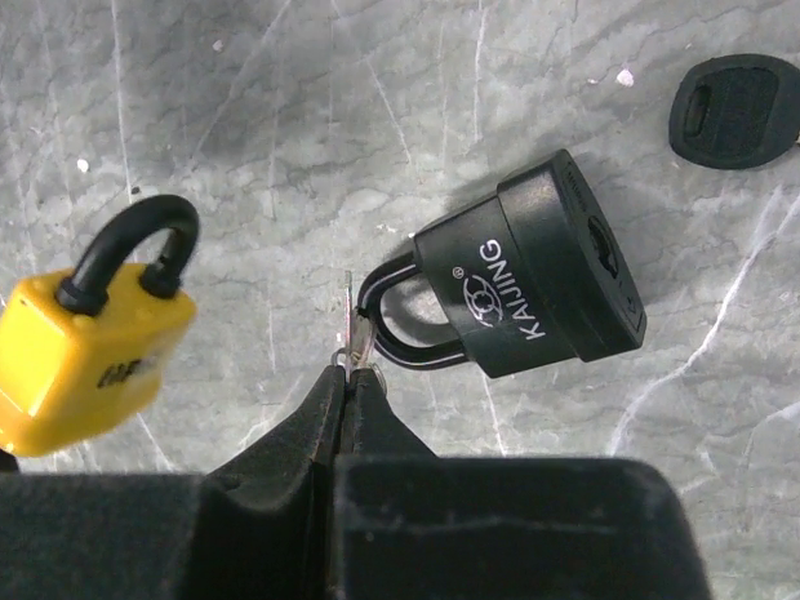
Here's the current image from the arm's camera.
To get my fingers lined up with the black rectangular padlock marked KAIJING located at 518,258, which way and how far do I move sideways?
4.5 centimetres right
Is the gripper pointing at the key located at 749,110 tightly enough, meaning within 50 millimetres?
No
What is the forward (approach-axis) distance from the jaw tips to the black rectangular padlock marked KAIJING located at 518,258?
2.6 centimetres
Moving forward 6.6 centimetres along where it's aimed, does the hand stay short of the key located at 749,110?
No
